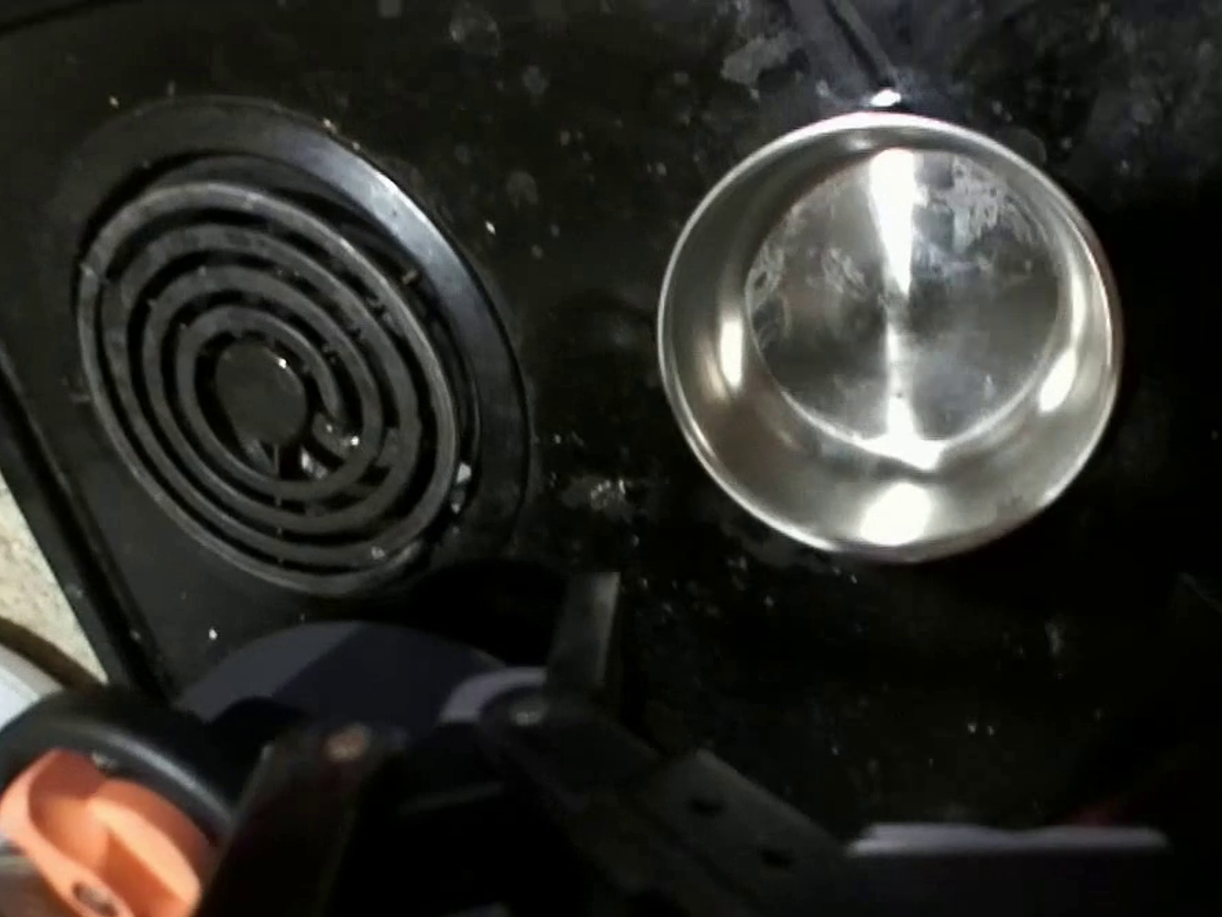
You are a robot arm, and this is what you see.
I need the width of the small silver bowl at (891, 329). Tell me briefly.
Something like 0.111 m.
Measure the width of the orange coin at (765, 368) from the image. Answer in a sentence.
I can't answer that: there isn't an orange coin in the photo.
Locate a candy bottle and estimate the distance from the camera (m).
I can't answer that: there isn't a candy bottle in the photo.
